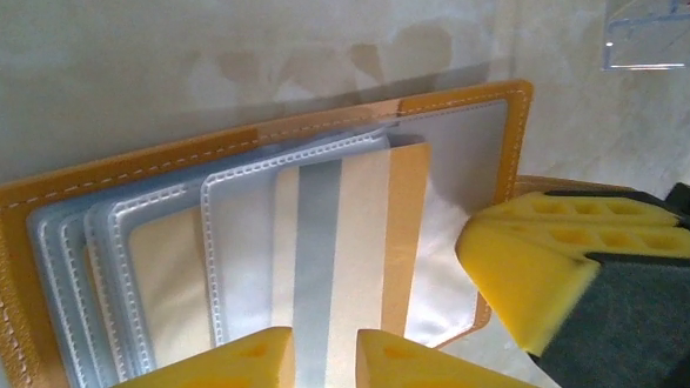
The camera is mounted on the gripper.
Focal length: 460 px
If the end effector should aim straight at the card holder at (479, 149), what in-plane move is needed? (Unit: centimeters)
That's 5.1cm to the right and 1.5cm up.

Robot, how far forward along the approach axis is the card holder at (479, 149) from your fingertips? (Unit: centimeters)
Estimated 7.3cm.

